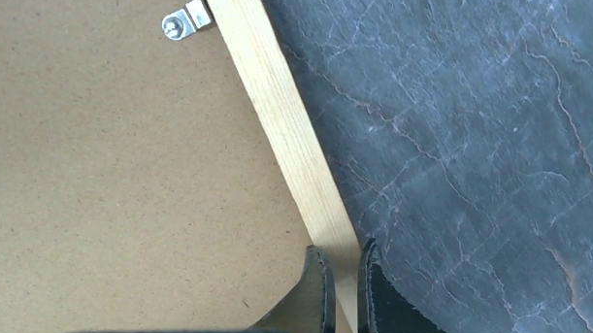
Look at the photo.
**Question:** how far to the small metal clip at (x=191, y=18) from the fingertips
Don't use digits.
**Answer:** nine centimetres

